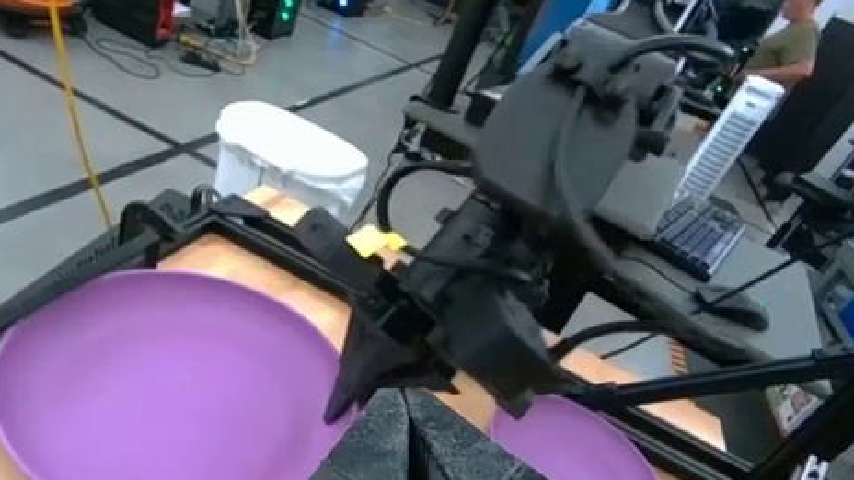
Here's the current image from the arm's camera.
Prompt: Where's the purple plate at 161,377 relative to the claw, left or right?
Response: left

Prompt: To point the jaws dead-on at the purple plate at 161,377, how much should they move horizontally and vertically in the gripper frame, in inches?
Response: left 5.0 inches / down 3.9 inches

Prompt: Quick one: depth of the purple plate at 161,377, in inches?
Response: 14.1 inches

